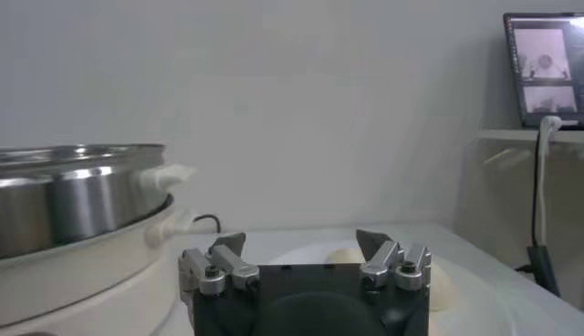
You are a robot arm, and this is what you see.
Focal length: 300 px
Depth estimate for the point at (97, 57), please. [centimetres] Around 60.7 centimetres.
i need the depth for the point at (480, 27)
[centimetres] Around 69.6 centimetres.
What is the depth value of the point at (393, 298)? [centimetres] Around 13.9 centimetres.
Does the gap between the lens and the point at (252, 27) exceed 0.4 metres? Yes.
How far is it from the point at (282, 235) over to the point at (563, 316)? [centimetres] Around 46.7 centimetres.
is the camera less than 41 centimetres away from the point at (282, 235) No.
